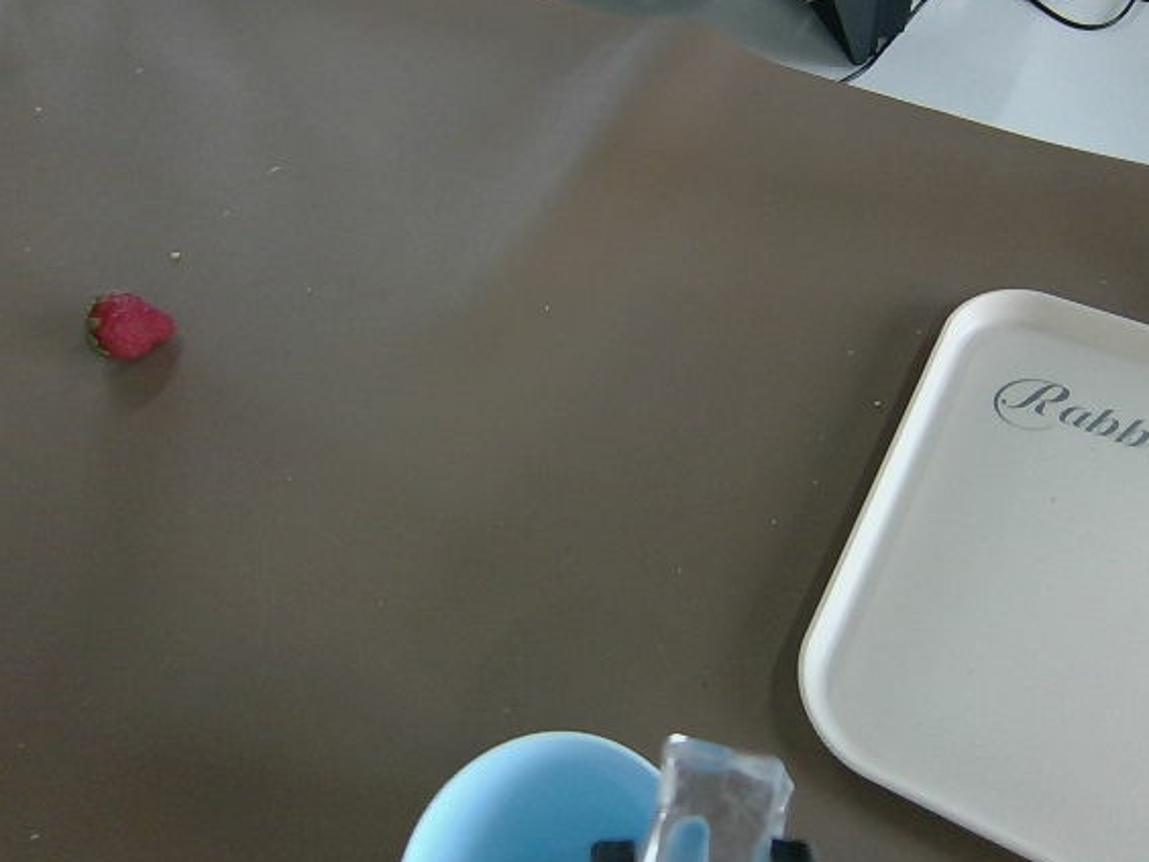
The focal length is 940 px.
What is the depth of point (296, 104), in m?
0.546
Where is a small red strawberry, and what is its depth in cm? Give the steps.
Pixel: (125, 327)
Opposite edges: (109, 357), (144, 299)
Size in pixels = √((144 - 109)² + (357 - 299)²) = 68 px
Actual size ≈ 3.0 cm
Distance = focal length · actual size / size in pixels = 940 · 3.0 / 68 = 41.5 cm
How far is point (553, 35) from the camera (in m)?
0.564
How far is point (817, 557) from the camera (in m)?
0.358
